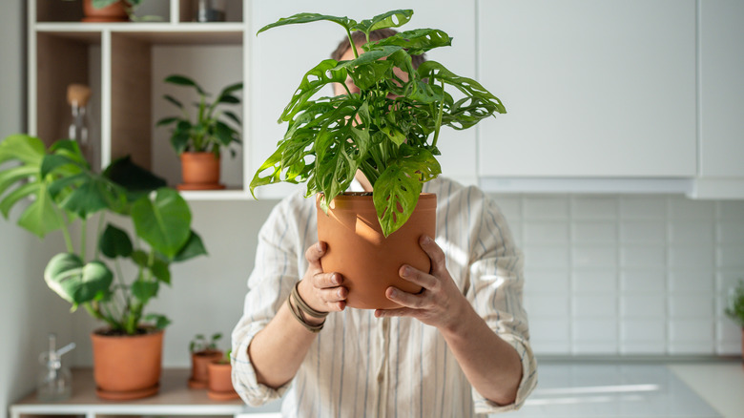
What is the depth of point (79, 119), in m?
1.935
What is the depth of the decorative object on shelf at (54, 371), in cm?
182.0
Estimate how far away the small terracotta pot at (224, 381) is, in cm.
181.4
